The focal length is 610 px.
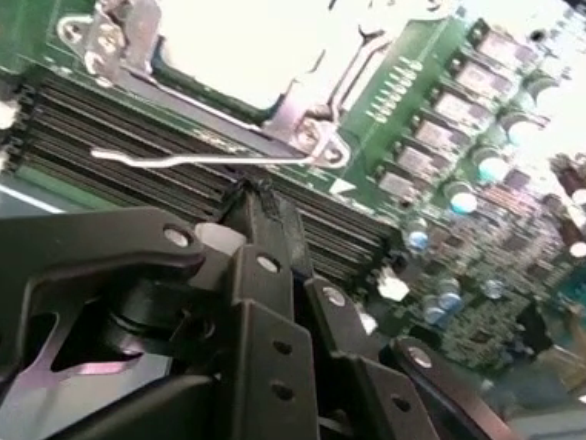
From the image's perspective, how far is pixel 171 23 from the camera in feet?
0.598

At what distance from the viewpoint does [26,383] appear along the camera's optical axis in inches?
3.60

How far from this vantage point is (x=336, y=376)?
0.106 meters

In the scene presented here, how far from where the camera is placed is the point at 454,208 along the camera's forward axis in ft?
0.708

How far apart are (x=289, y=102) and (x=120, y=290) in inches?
4.23

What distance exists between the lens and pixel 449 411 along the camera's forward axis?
113mm

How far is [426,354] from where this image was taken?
0.425 feet

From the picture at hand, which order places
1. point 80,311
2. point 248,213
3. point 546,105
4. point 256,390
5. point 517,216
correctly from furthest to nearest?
1. point 517,216
2. point 546,105
3. point 248,213
4. point 80,311
5. point 256,390

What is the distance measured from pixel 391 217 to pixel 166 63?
0.097 meters

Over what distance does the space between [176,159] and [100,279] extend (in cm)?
12.1

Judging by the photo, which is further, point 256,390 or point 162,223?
point 162,223

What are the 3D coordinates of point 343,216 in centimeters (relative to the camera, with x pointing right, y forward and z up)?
(1.8, 22.5, 0.1)

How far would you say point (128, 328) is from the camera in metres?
0.107

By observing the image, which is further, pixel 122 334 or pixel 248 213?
pixel 248 213

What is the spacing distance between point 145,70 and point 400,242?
10.7 cm

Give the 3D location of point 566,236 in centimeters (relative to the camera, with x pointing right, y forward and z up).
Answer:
(9.5, 22.5, -0.6)

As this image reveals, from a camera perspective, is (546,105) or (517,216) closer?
(546,105)

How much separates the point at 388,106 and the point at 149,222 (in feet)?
0.371

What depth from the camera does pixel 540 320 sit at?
0.240 metres

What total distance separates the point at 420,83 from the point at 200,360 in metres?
0.131

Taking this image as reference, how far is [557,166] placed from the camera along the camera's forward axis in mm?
215

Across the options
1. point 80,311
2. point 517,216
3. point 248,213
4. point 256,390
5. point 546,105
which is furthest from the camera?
point 517,216

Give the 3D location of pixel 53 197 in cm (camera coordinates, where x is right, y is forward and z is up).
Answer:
(-9.1, 22.4, 0.9)
